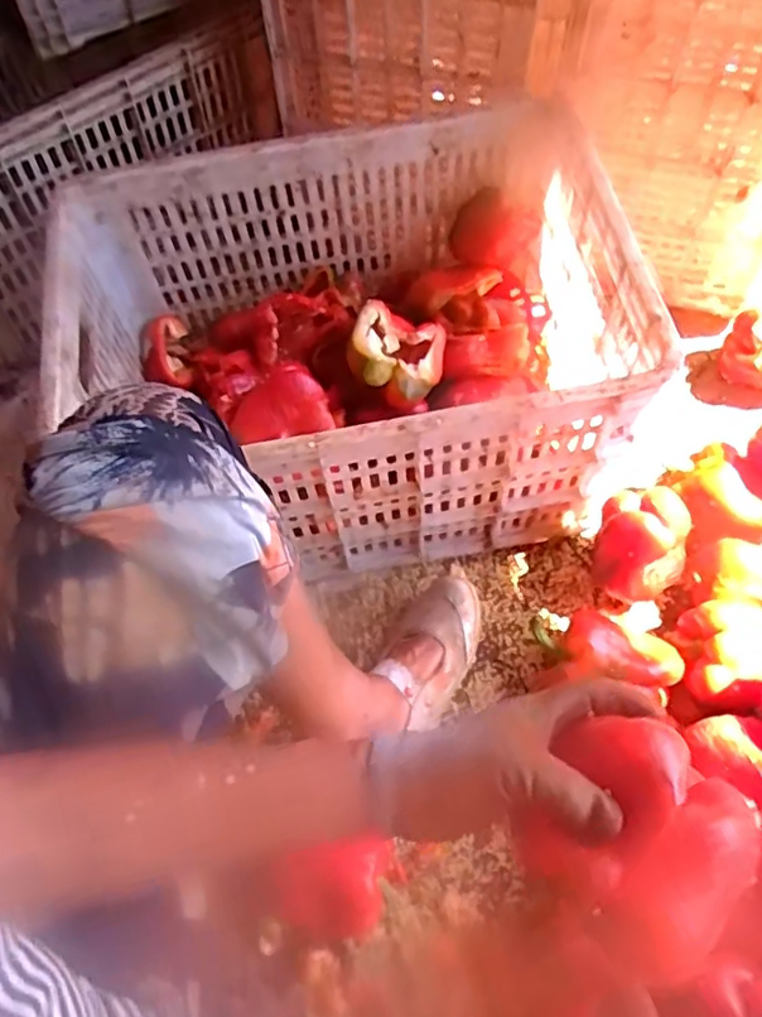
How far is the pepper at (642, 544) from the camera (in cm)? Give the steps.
Edges: (641, 490), (641, 601)
True size ≈ 11.4 cm
Size in the image = 601 − 490 = 111 px
Focal length ≈ 730 px
Distance = focal length × true size ÷ size in the image = 730 × 11.4 ÷ 111 = 75.0 cm
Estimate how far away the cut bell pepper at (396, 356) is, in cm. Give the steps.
Edges: (349, 339), (441, 377)
True size ≈ 10.2 cm
Size in the image = √((441 − 349)² + (377 − 339)²) = 100 px
Distance = focal length × true size ÷ size in the image = 730 × 10.2 ÷ 100 = 74.5 cm
